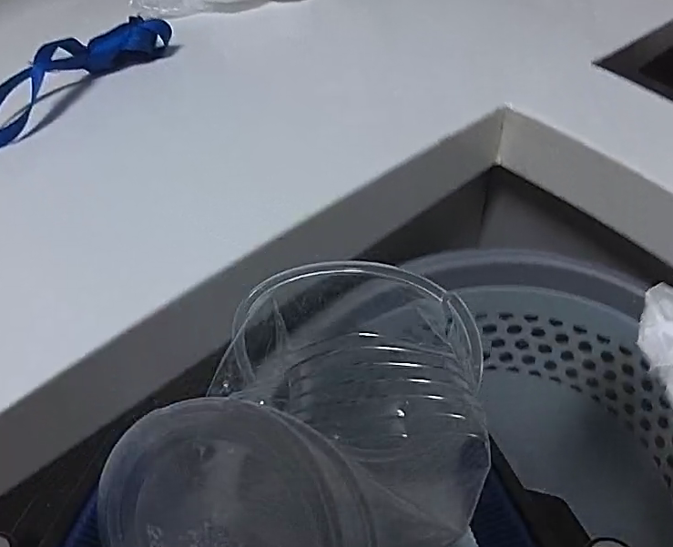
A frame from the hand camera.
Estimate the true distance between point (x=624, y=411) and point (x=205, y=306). 25.5 centimetres
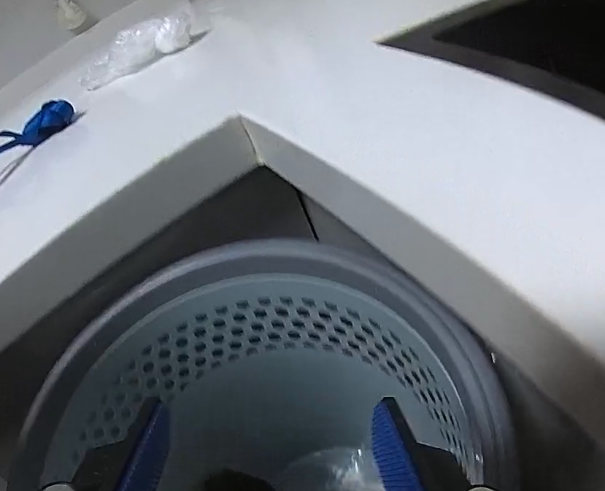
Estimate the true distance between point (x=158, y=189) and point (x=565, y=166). 19.7 centimetres
